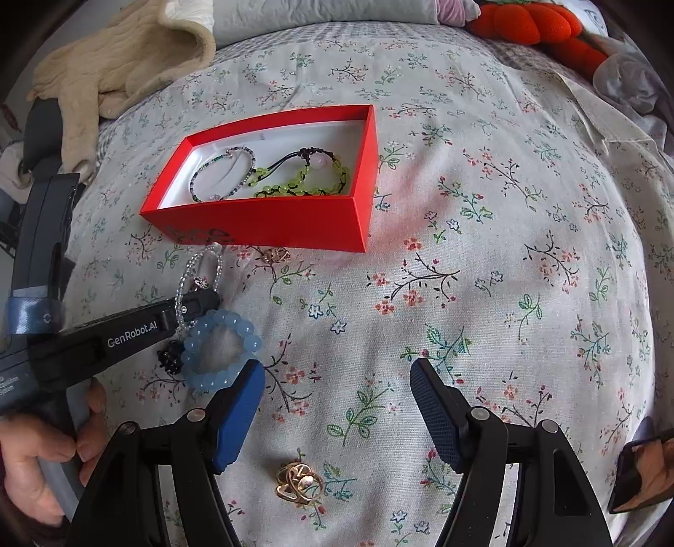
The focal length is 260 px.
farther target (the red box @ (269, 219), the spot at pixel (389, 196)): the spot at pixel (389, 196)
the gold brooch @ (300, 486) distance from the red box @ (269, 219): 161 mm
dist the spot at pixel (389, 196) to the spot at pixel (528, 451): 183 mm
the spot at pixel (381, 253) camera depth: 166 mm
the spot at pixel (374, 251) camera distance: 168 mm
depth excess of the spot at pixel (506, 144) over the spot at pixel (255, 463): 52 mm
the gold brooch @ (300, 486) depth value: 122 mm
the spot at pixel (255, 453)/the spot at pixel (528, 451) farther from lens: the spot at pixel (255, 453)
